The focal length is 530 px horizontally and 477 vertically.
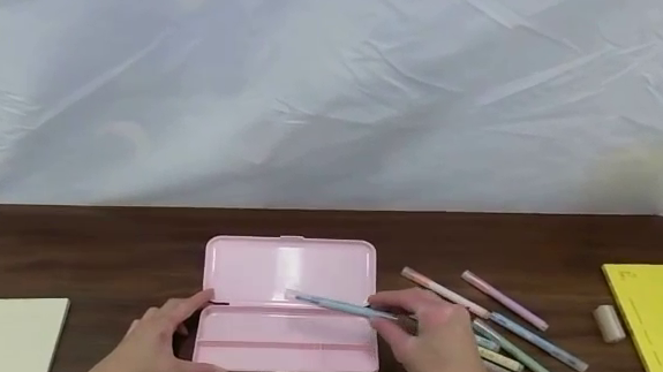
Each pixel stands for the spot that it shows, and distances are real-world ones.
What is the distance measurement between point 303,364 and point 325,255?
5.52 inches

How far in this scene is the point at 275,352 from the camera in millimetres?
559

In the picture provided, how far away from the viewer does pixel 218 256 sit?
2.015 ft

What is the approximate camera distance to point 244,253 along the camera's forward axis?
0.612m

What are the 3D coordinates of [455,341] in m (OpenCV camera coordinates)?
(0.108, 0.150, 0.456)

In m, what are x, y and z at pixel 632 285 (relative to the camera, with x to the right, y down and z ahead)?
(0.374, 0.138, 0.665)

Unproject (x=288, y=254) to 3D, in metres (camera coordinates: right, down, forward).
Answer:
(-0.051, 0.088, 0.613)

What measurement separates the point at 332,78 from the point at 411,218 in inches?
12.02

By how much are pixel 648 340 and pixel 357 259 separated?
354 millimetres

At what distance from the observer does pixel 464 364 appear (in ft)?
1.476

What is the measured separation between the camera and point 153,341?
1.686 ft

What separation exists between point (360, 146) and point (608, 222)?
1.356ft

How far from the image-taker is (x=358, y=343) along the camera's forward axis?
57.6cm

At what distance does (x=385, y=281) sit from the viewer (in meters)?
0.641

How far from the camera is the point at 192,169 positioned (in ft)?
2.241

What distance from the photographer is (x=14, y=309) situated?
23.04 inches

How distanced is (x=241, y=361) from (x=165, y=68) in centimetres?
34.7
